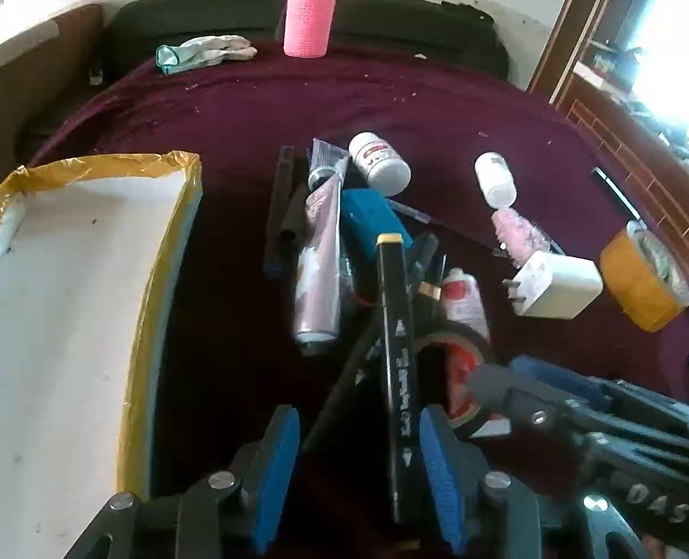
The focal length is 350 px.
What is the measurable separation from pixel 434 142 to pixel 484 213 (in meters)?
0.12

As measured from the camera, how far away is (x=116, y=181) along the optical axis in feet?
0.71

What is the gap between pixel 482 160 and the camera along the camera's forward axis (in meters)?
0.31

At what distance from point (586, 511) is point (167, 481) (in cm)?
15.8

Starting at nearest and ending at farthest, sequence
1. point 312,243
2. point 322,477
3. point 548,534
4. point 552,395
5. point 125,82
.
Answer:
1. point 548,534
2. point 552,395
3. point 322,477
4. point 312,243
5. point 125,82

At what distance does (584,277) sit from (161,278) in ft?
0.84

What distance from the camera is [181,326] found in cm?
17.3

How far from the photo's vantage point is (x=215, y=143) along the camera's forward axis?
296mm

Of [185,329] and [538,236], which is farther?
[538,236]

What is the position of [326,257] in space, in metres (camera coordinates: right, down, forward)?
(-0.010, -0.012, 0.183)

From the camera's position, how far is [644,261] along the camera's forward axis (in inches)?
8.80

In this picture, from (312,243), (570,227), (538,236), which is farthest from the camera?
(570,227)

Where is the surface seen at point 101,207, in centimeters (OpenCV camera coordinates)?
(-19.2, -6.5, 22.2)

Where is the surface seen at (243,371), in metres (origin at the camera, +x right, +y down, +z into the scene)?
(-0.051, 0.045, 0.163)

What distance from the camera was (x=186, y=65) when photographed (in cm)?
43.6

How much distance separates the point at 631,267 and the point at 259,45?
68.9cm

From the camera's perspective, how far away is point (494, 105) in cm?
50.5

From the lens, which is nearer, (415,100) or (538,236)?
(538,236)

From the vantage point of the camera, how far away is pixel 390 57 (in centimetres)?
58.1

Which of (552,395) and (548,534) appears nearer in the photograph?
(548,534)

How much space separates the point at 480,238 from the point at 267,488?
0.24m

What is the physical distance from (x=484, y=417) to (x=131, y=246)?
24.1cm

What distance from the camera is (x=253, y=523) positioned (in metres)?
0.06
